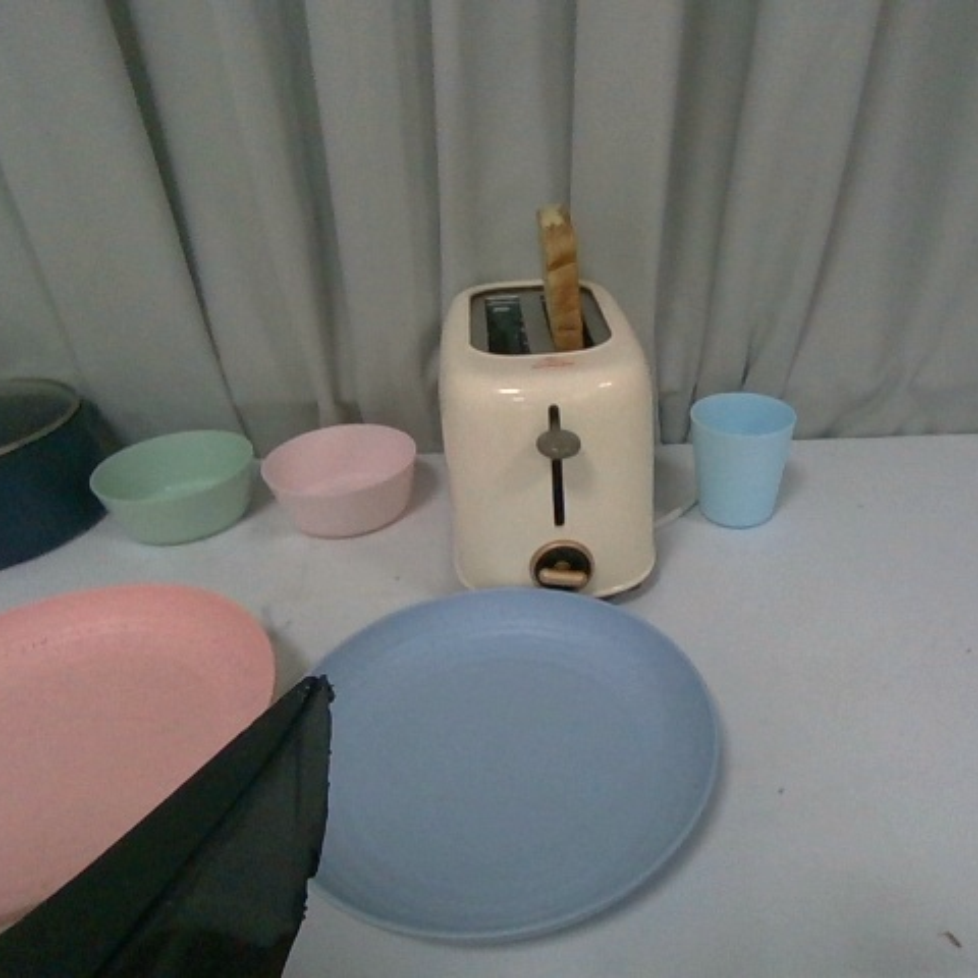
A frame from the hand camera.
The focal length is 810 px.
Distance between end-effector fingertips and the blue plate at (524, 734)? Roughly is fine.
=> 36 centimeters
